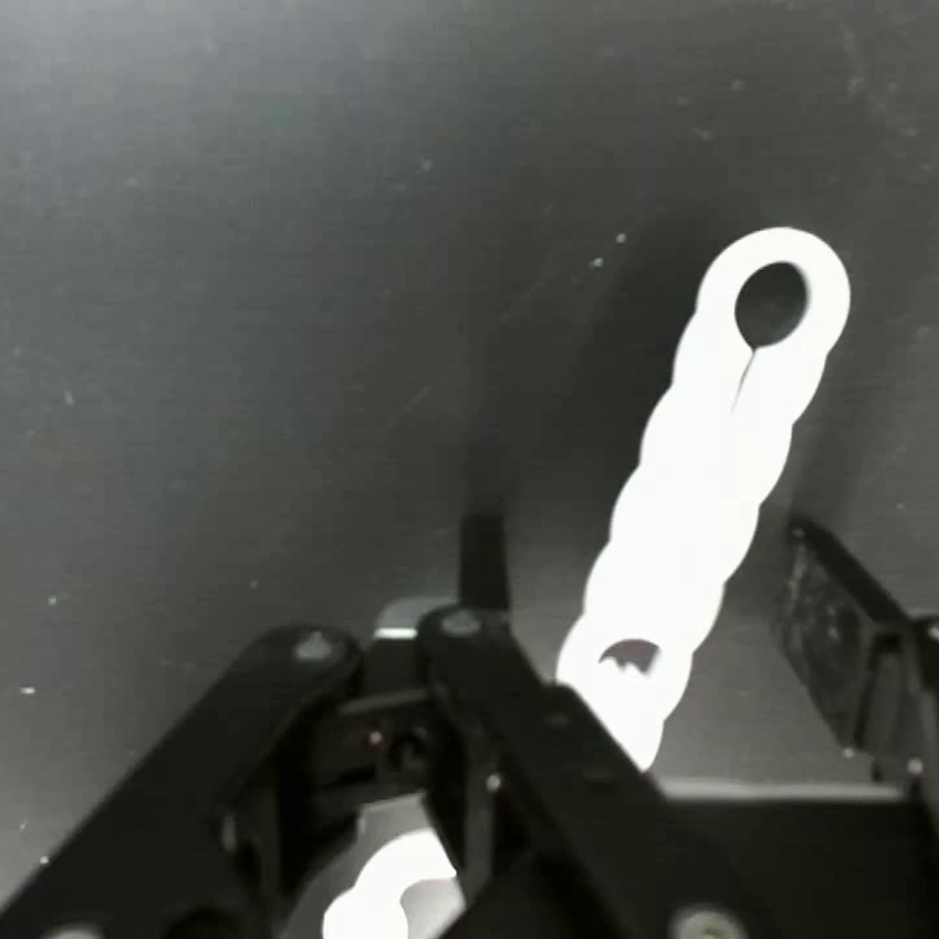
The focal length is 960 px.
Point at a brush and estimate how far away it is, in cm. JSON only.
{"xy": [690, 509], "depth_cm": 16.4}
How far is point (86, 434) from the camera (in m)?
0.167
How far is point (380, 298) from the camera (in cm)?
15.7
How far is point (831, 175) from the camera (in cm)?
14.9
